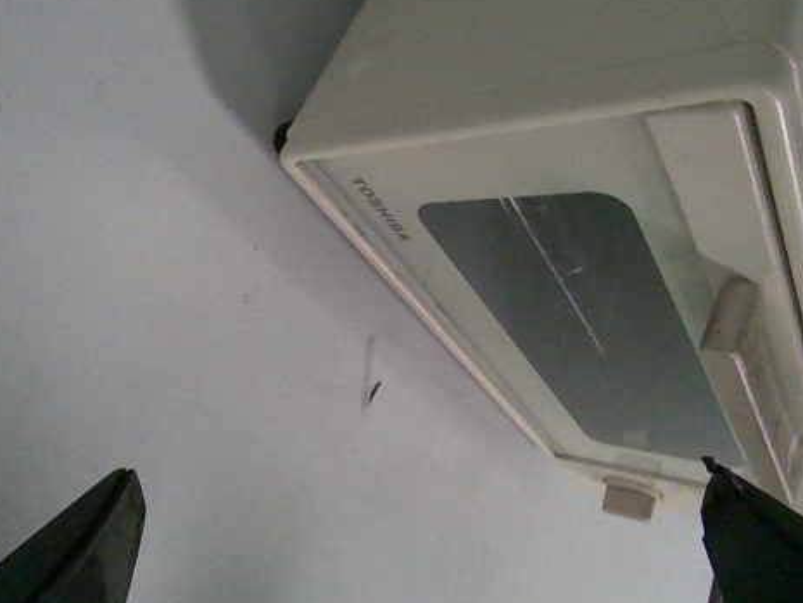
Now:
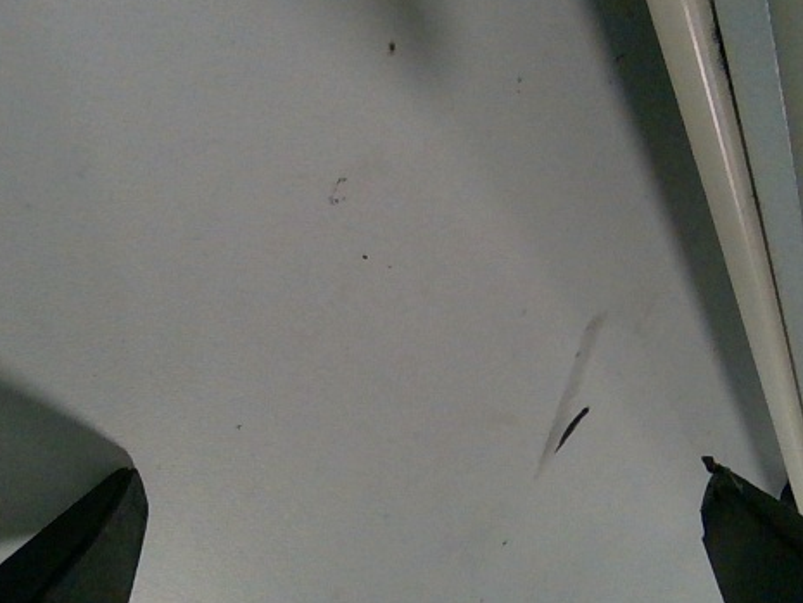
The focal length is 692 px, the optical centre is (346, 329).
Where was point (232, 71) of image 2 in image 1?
[208, 264]
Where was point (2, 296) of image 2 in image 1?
[154, 340]
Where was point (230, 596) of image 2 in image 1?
[234, 460]
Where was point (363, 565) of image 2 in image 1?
[286, 454]
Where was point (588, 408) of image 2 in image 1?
[380, 381]
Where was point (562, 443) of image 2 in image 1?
[371, 399]
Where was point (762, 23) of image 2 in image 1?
[366, 222]
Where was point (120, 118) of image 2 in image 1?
[180, 283]
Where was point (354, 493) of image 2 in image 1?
[276, 417]
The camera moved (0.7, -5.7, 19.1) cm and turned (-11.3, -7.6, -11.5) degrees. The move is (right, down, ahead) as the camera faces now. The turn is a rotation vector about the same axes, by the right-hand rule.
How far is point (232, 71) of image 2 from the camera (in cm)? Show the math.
Match in image 1: (208, 264)
Lens distortion: small
With the camera's turn undone = (208, 264) rotated by (11.3, 7.6, 11.5) degrees = (327, 107)
Parallax in x = 327 - 232 = 95 px
Pixels from centre = 327 - 346 = -19 px
Depth = (focal length * move right - pixels from centre * move ahead) / parallax = (692 * 0.7 - (-19) * 19.1) / 95 = (484.4 - (-362.9)) / 95 = 847.3 / 95 = 8.9 cm
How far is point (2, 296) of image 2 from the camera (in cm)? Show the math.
Match in image 1: (154, 340)
Lens distortion: small
With the camera's turn undone = (154, 340) rotated by (11.3, 7.6, 11.5) degrees = (262, 175)
Parallax in x = 262 - 2 = 260 px
Pixels from centre = 262 - 346 = -84 px
Depth = (focal length * move right - pixels from centre * move ahead) / parallax = (692 * 0.7 - (-84) * 19.1) / 260 = (484.4 - (-1604.4)) / 260 = 2088.8 / 260 = 8.0 cm
